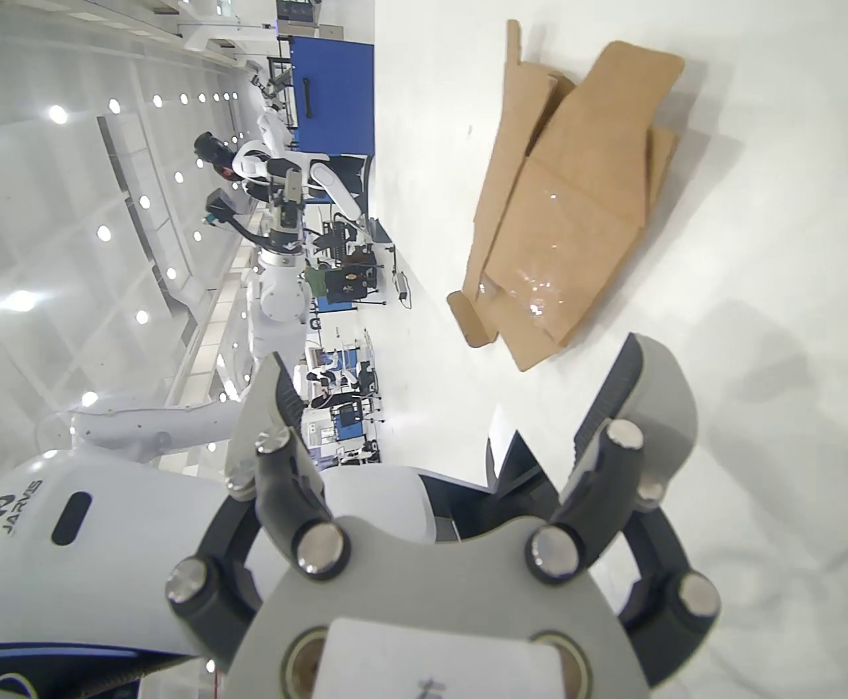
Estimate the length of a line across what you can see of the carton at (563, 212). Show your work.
True size ≈ 16.1 cm
Edge pixels: (531, 367), (597, 57)
Size in pixels = √((597 - 531)² + (367 - 57)²) = 317 px
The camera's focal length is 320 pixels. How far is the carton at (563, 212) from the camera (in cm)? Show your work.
Depth = focal length × true size / size in pixels = 320 × 16.1 / 317 = 16.3 cm
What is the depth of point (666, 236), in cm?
14.0
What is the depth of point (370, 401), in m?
5.603
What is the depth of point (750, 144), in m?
0.106
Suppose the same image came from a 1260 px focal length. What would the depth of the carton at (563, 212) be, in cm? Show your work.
Depth = focal length × true size / size in pixels = 1260 × 16.1 / 317 = 64.0 cm
